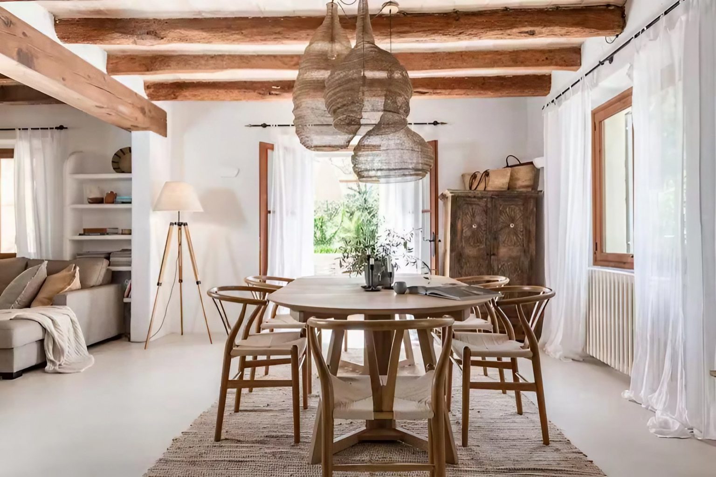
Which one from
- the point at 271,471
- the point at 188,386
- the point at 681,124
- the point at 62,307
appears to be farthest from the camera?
the point at 62,307

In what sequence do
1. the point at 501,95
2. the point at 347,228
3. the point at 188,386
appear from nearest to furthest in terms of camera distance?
the point at 188,386 < the point at 501,95 < the point at 347,228

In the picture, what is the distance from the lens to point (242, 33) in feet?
12.3

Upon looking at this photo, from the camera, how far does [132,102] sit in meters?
4.70

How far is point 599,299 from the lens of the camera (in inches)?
155

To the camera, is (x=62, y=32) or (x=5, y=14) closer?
(x=5, y=14)

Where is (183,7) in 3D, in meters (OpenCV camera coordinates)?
(-1.27, -1.68, 3.62)

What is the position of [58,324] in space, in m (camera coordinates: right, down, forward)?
(-2.48, 0.71, 4.11)

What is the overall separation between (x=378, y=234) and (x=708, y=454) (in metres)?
3.82

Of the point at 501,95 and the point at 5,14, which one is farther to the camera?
the point at 501,95

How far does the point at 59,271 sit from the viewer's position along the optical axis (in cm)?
489

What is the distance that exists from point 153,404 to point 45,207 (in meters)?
3.45

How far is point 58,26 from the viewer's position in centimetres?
369

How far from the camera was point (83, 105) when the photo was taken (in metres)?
4.16

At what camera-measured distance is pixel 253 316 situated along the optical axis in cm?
274

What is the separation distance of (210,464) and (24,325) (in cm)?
248

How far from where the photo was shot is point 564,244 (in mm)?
4363

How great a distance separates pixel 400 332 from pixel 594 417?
5.90 ft

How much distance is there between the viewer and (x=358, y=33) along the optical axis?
2572 millimetres

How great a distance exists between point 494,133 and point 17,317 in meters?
4.85

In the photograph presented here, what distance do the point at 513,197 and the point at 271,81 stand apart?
2.71 metres

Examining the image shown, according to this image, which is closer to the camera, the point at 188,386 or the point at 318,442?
the point at 318,442

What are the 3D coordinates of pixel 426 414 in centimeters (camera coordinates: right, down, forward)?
(25, 64, 180)
